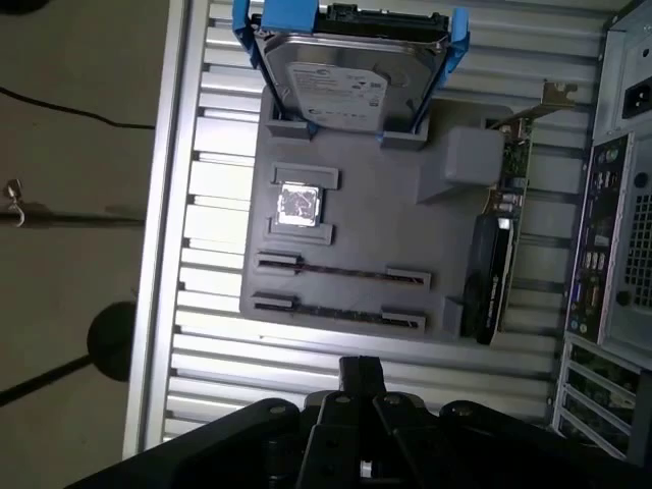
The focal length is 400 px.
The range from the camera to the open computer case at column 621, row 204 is 287 millimetres.
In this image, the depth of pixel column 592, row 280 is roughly 307 millimetres.
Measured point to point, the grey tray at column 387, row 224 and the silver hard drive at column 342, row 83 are 136 millimetres apart.
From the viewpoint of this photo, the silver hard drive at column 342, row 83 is 247 millimetres away.
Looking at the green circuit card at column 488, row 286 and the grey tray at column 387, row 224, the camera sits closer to the green circuit card.
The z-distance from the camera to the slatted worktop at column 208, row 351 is 369 millimetres.
